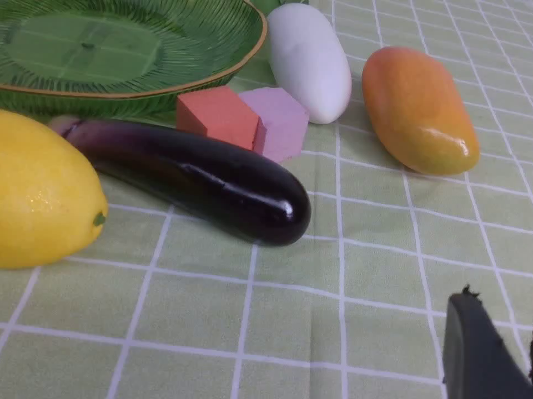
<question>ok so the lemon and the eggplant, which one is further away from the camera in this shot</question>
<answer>the eggplant</answer>
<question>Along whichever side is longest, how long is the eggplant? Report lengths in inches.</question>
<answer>5.1 inches</answer>
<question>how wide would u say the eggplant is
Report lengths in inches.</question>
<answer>1.5 inches</answer>
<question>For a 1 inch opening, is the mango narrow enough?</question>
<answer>no</answer>
